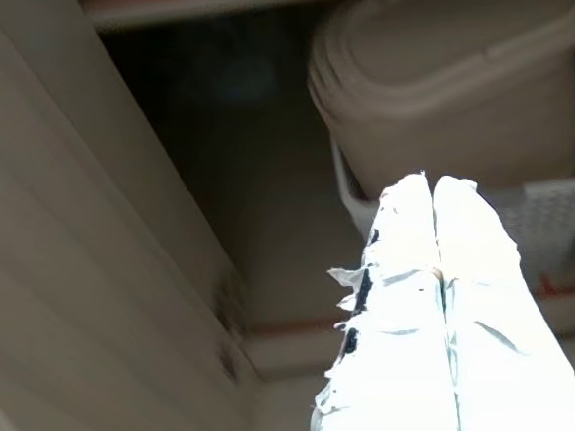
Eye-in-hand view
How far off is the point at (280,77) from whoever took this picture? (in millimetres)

About 986 mm.

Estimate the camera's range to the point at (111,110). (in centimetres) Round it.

About 48 cm.

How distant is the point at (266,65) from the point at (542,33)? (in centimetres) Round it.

About 57 cm.

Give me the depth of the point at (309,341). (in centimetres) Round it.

About 71 cm.

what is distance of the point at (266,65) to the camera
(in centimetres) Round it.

About 100 cm.

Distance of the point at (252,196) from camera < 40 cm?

Nope.

